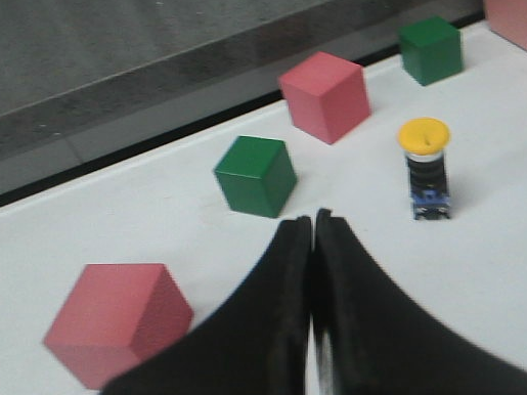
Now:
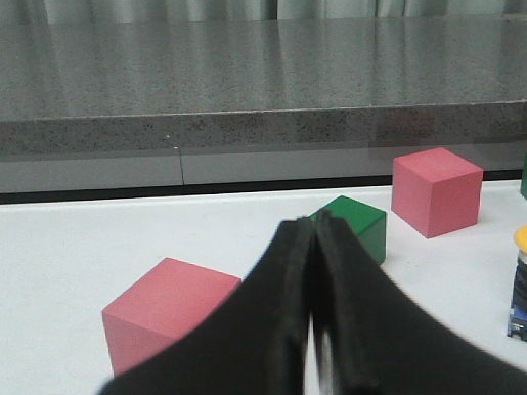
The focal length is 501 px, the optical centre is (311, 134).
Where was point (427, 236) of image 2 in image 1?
[330, 143]
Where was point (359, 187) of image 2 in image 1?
[260, 109]
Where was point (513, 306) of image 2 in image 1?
[412, 195]
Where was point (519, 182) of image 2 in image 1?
[400, 58]
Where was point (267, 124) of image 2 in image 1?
[143, 81]
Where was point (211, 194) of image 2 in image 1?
[114, 164]
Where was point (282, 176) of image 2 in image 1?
[179, 123]
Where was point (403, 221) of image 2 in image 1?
[305, 133]
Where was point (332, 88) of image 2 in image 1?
[197, 17]
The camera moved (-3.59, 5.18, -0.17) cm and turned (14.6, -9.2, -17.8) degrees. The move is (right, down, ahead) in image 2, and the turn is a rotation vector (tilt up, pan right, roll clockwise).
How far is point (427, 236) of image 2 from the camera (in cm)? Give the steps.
Match in image 1: (330, 143)
Lens distortion: small
Corrected for the turn = (330, 143) rotated by (-14.6, 9.2, 17.8) degrees = (389, 293)
Shift in y = 293 − 236 = 57 px
Pixels from centre = 293 − 134 = 159 px
Depth = (focal length × move down − pixels from centre × move ahead) ÷ shift = (501 × 5.18 − 159 × (-0.17)) ÷ 57 = (2595.18 − (-27.03)) ÷ 57 = 2622.21 ÷ 57 = 46.0 cm
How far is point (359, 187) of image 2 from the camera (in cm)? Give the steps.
Match in image 1: (260, 109)
Lens distortion: small
Corrected for the turn = (260, 109) rotated by (-14.6, 9.2, 17.8) degrees = (330, 234)
Shift in y = 234 − 187 = 47 px
Pixels from centre = 234 − 134 = 100 px
Depth = (focal length × move down − pixels from centre × move ahead) ÷ shift = (501 × 5.18 − 100 × (-0.17)) ÷ 47 = (2595.18 − (-17)) ÷ 47 = 2612.18 ÷ 47 = 55.6 cm
